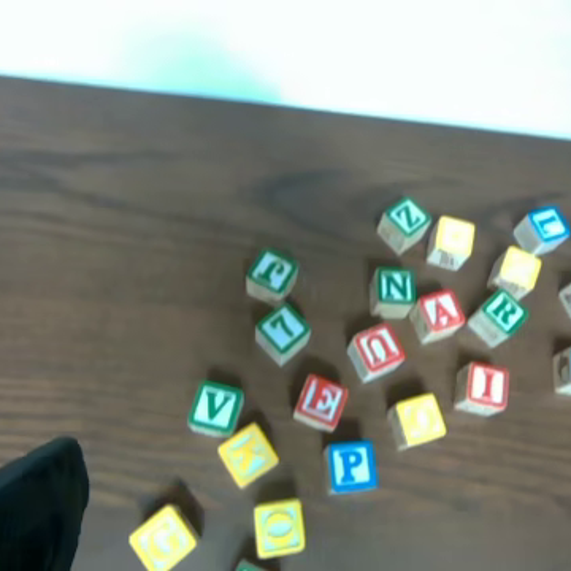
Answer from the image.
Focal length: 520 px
[request] What about the yellow cube at <248, 454>, within 20 inches of the jaw tips?
[A] No
[B] Yes
[reply] B
[request] Fingertips to the yellow-topped end cube at <279, 532>, what's the distance?
[A] 7.1 inches
[B] 10.2 inches
[reply] B
